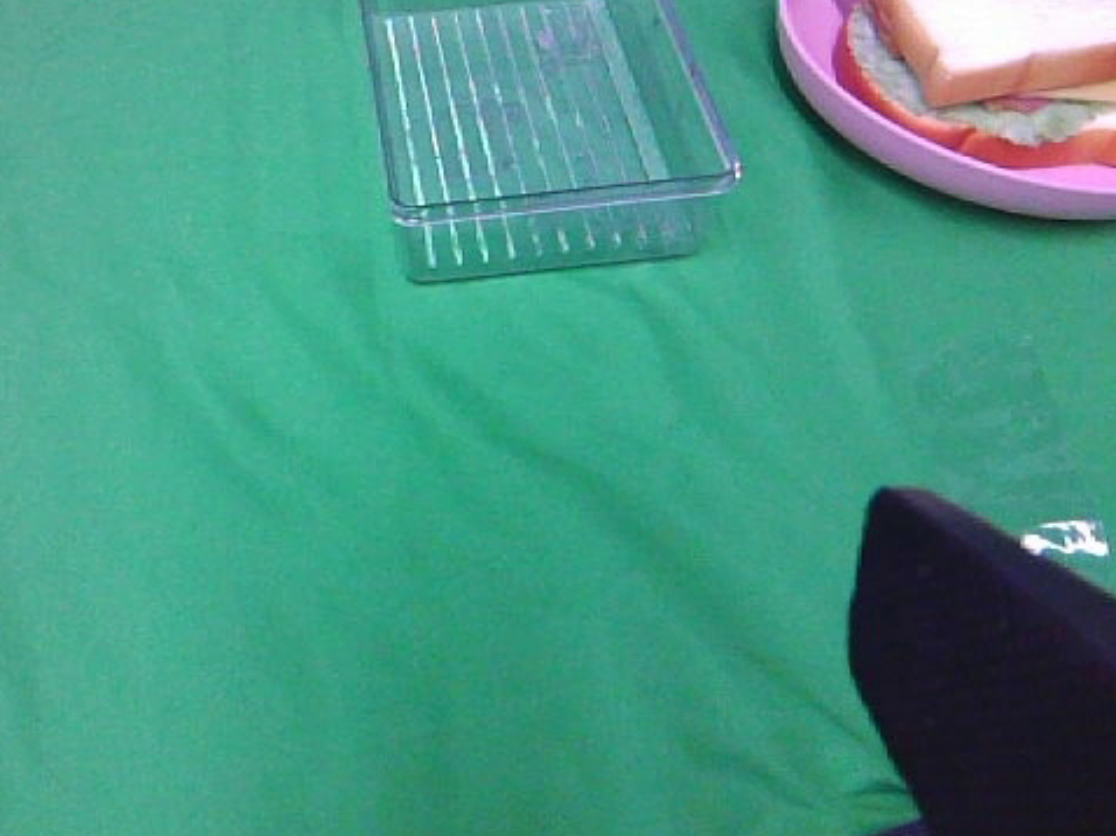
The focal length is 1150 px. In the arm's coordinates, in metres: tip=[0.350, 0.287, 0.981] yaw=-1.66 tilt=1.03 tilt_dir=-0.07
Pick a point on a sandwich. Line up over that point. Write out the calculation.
Sandwich: pixel (993, 38)
Spot straight below the gripper: below the image
Offset right in the image: about 0.242 m
Offset up in the image: about 0.314 m
Image right, in the arm's axes = (cos(yaw), sin(yaw)) = (cos(-1.66), sin(-1.66)) = (-0.089, -0.996)
Image up, in the arm's axes = (-sin(yaw), cos(yaw)) = (0.996, -0.089)
Move = offset right * image right + offset up * image up = 0.242 * (-0.089, -0.996) + 0.314 * (0.996, -0.089) = (0.291, -0.269) m
New position = tip + move = (0.350, 0.287) + (0.291, -0.269) = (0.641, 0.018) m
Distance to move = sqrt(0.291^2 + (-0.269)^2) = 0.396 m
Lined up before the move (within 0.02 m)? 0.396 >= 0.02, so no
